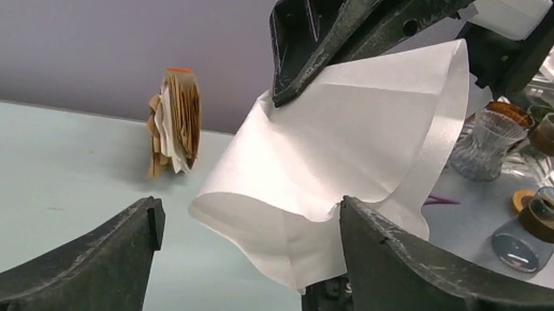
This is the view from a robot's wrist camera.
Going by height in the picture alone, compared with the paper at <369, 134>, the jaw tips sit lower.
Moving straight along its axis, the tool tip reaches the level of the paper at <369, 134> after 31mm.
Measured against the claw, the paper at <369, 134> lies right.
